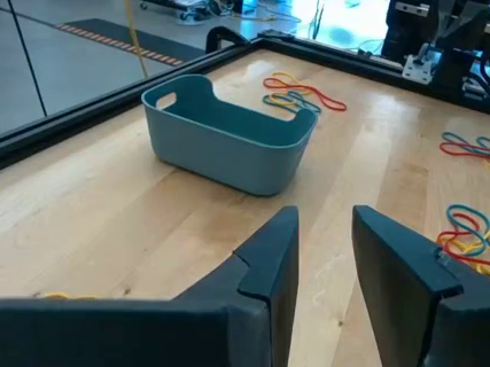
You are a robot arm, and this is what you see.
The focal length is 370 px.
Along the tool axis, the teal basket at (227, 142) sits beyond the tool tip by 20.0 centimeters.
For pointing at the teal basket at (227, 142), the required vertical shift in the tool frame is down.
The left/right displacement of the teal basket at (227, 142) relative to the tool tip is 6.3 centimeters to the left.
